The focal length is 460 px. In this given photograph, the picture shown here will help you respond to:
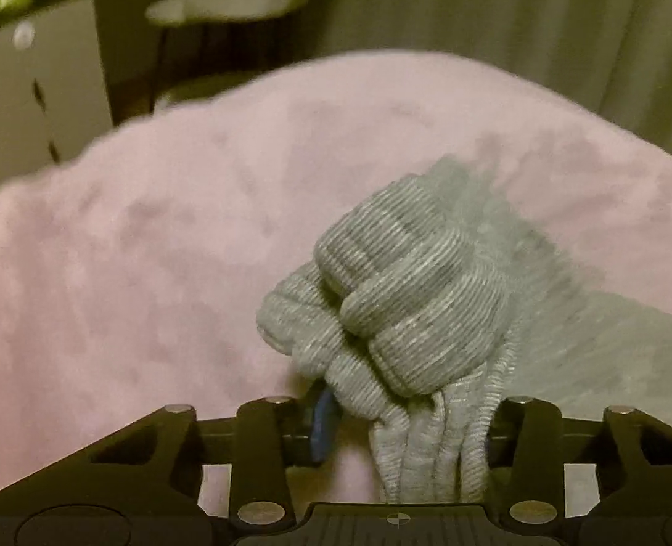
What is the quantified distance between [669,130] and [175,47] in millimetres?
1503

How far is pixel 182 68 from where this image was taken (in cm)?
142.3

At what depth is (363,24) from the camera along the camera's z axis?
137.1cm

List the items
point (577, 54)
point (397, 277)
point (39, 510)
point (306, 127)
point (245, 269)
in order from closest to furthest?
point (39, 510) → point (397, 277) → point (245, 269) → point (306, 127) → point (577, 54)

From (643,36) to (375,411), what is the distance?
1.165 meters

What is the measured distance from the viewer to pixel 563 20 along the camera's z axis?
94.2 centimetres

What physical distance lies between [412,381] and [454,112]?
354 millimetres

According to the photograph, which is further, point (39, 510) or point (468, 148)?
point (468, 148)

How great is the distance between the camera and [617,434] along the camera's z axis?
7.5 centimetres

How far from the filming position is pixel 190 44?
1.380m

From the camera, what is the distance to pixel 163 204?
11.21 inches

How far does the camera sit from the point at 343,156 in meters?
0.338

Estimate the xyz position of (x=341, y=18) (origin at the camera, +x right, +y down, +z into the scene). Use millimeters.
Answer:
(-2, -871, 1415)

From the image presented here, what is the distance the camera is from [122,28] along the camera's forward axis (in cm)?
113.7

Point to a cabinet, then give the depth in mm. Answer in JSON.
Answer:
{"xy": [25, 95], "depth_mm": 920}

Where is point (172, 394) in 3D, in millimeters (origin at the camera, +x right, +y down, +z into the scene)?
(-74, 54, 193)

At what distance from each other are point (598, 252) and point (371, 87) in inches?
10.82

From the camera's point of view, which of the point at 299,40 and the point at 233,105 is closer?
the point at 233,105
